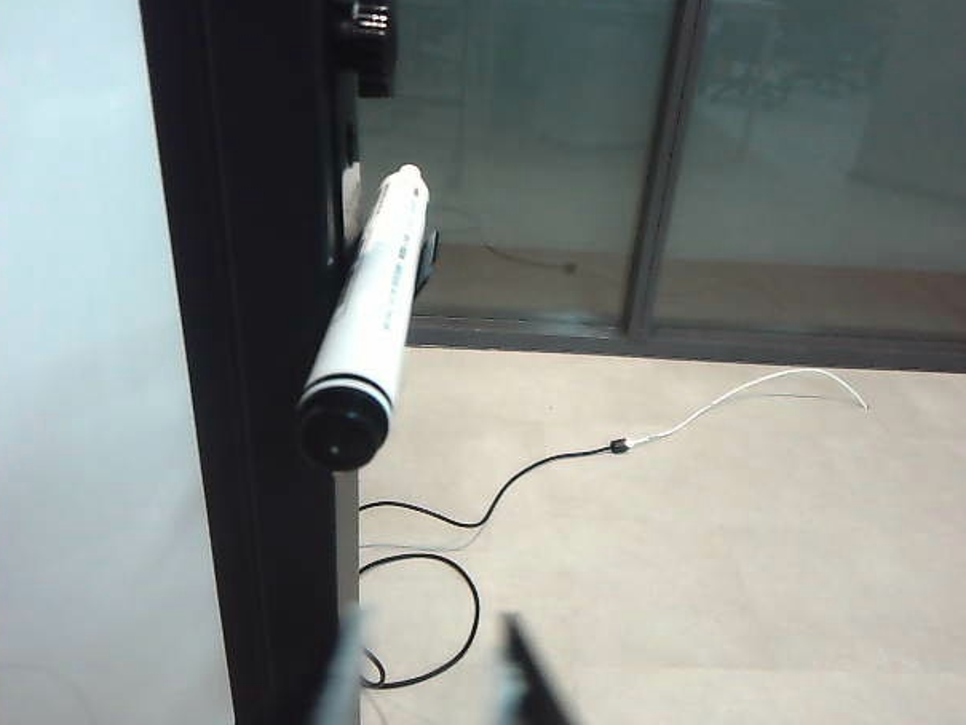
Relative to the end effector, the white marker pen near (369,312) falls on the left.
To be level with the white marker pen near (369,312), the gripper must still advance 0.059 metres.
